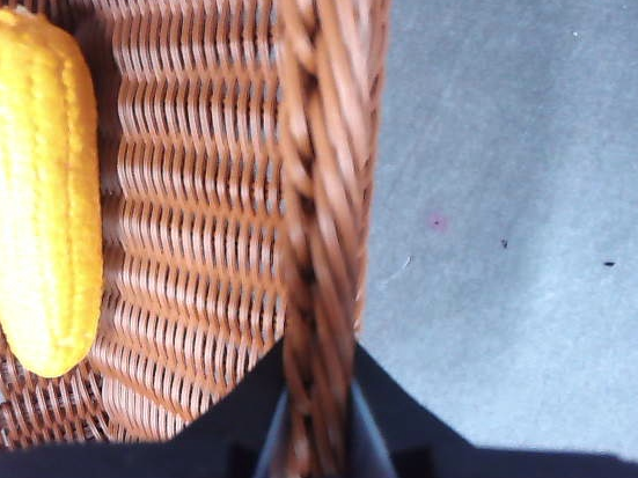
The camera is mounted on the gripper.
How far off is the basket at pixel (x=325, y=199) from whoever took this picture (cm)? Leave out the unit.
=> 9.4
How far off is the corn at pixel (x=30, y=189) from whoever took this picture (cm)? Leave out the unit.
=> 18.6
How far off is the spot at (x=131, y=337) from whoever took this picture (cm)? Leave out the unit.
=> 21.5
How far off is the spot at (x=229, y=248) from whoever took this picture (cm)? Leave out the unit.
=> 17.8
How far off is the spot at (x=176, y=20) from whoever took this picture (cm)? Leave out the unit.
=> 17.9
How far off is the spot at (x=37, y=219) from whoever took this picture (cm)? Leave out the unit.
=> 18.9
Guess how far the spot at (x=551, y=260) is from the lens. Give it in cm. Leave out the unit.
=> 28.3
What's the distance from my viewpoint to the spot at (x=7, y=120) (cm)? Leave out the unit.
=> 18.0
